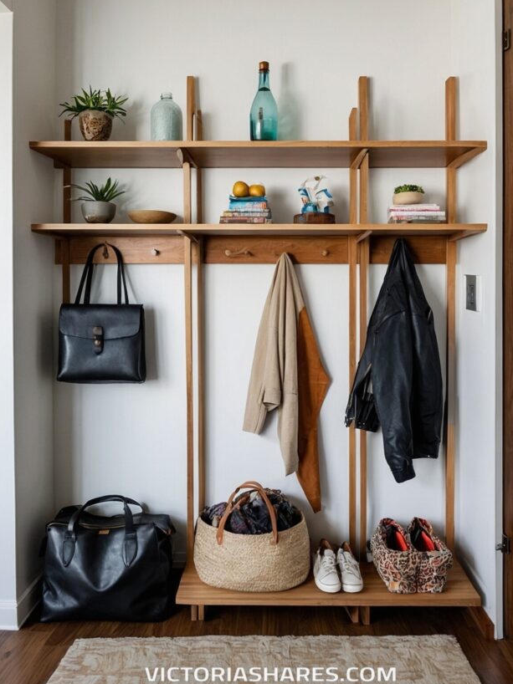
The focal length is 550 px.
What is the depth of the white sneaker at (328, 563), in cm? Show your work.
Opposite edges: (322, 541), (331, 594)
Physical size parallel to the image plane ≈ 19.7 cm
Size in pixels = √((331 − 322)² + (594 − 541)²) = 54 px
Depth = focal length × physical size / size in pixels = 550 × 19.7 / 54 = 200.6 cm
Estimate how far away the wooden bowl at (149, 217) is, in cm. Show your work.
Opposite edges: (128, 216), (177, 216)
Physical size parallel to the image plane ≈ 18.5 cm
Size in pixels = 177 − 128 = 49 px
Depth = focal length × physical size / size in pixels = 550 × 18.5 / 49 = 207.7 cm
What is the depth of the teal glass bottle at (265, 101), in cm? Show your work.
Opposite edges: (263, 61), (263, 141)
Physical size parallel to the image plane ≈ 31.0 cm
Size in pixels = 141 − 61 = 80 px
Depth = focal length × physical size / size in pixels = 550 × 31.0 / 80 = 213.1 cm
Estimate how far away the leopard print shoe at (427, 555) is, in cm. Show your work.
Opposite edges: (423, 519), (434, 593)
Physical size parallel to the image plane ≈ 26.8 cm
Size in pixels = √((434 − 423)² + (593 − 519)²) = 75 px
Depth = focal length × physical size / size in pixels = 550 × 26.8 / 75 = 196.5 cm
